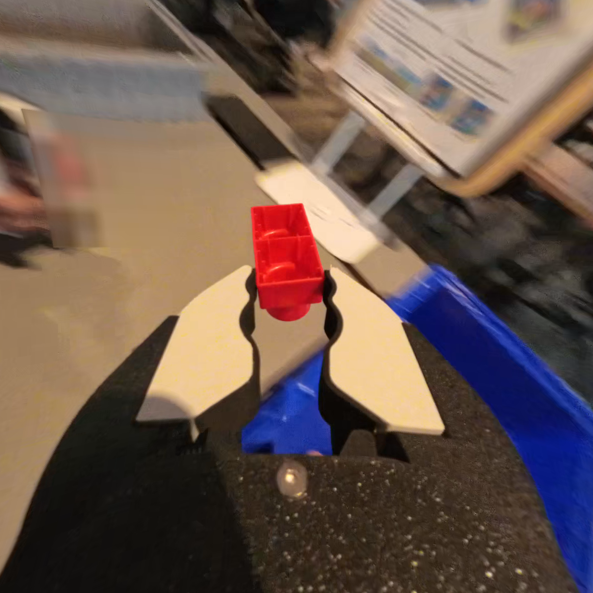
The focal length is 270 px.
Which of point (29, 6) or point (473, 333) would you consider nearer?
point (473, 333)

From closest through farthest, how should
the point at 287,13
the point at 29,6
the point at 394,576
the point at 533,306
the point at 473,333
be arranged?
the point at 394,576 → the point at 473,333 → the point at 29,6 → the point at 533,306 → the point at 287,13

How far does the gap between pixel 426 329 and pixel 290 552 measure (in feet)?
1.378

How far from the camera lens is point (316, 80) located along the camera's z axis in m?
2.958

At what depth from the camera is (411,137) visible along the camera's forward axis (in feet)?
1.315

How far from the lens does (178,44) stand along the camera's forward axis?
1.605 feet

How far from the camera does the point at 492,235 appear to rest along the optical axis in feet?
8.009

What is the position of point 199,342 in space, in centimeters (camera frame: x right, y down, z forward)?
(-3.0, 1.4, 8.3)

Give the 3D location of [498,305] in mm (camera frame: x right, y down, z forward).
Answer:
(1382, 53, 1912)

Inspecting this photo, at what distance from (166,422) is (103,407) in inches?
0.65

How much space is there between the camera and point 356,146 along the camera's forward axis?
244.5 centimetres

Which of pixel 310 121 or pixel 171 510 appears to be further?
pixel 310 121

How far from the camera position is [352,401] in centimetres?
7.0

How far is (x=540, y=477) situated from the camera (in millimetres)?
323

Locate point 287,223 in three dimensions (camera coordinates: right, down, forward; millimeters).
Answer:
(-6, -44, 161)

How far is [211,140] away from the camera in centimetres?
50.4

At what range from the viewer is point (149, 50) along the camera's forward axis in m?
0.571

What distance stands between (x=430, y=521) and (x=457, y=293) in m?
0.371

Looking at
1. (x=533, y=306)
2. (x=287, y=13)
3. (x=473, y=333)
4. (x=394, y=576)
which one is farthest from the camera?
(x=287, y=13)

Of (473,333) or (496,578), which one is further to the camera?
(473,333)

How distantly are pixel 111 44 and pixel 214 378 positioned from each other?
80.3cm

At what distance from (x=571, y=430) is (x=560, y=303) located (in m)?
2.357

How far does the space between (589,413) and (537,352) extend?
1.912 metres
